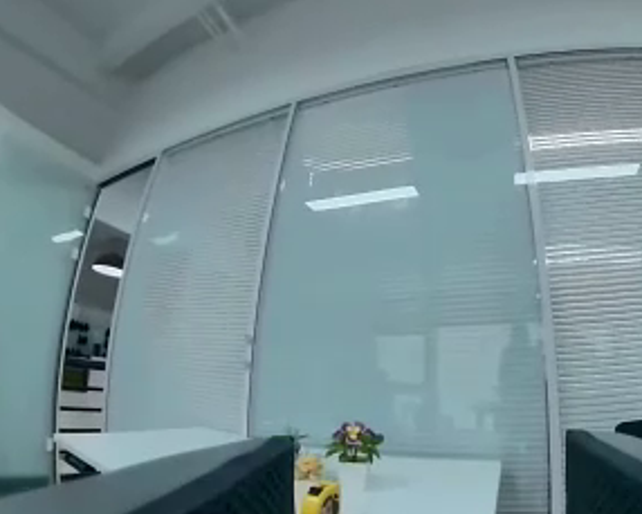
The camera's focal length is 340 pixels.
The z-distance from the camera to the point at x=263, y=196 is 1.62 metres.
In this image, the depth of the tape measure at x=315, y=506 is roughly 0.46 metres.
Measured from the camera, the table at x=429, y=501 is 0.55 metres away.
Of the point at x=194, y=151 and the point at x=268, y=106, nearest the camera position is the point at x=268, y=106.
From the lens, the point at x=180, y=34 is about 2.60 metres away.
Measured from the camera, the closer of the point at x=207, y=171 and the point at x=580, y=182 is the point at x=580, y=182.
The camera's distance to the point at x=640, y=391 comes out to 0.61 metres.
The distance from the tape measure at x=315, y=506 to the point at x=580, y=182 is 1.18 metres.
